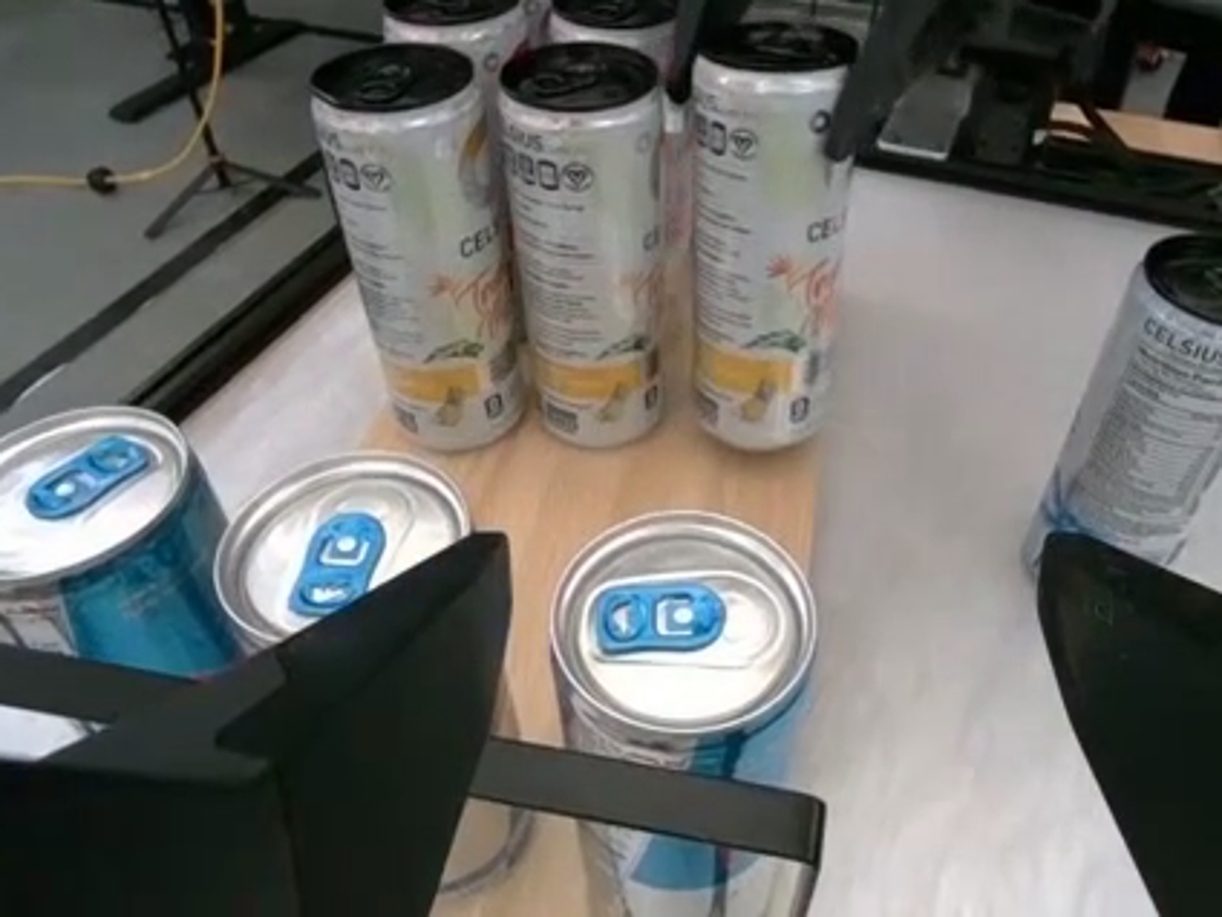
The physical width of the white canned beverage at (402,125) comes out to 2.0 inches.
The real-world length of the white canned beverage at (402,125) comes to approximately 6.1 inches.
The white canned beverage at (402,125) has a depth from the camera of 11.5 inches.
In the real scene, the white canned beverage at (402,125) and the can at (1214,309) are separated by 10.4 inches, point to point.
